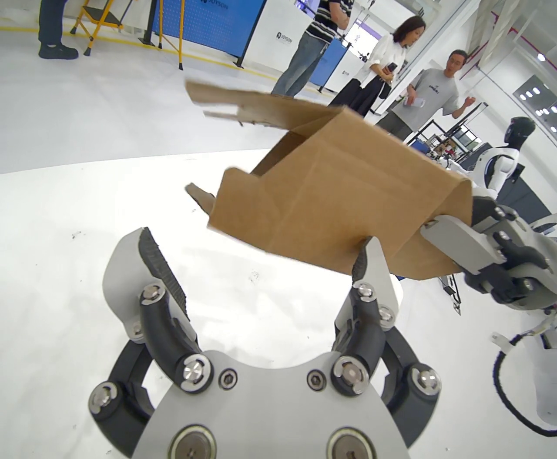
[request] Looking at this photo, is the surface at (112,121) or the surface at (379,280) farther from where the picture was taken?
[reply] The surface at (112,121).
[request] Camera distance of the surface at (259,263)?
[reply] 39 cm.
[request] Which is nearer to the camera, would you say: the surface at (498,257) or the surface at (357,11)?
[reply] The surface at (498,257).
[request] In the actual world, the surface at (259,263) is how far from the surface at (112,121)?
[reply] 154 cm.
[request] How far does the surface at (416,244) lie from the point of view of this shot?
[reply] 15 cm.
